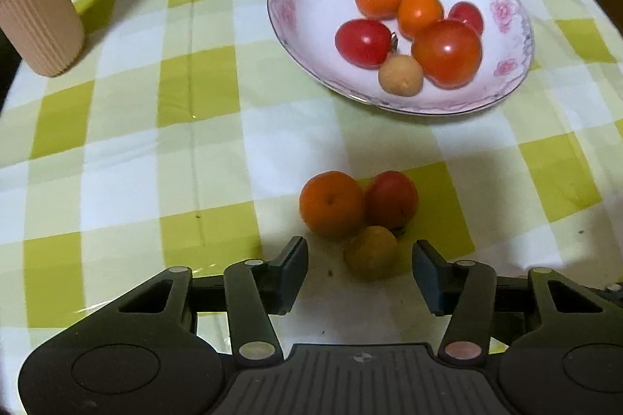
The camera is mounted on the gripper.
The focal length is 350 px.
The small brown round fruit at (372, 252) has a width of 1.0 inches.
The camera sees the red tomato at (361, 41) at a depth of 7.6 inches.
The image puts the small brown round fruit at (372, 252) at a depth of 6.1 inches.
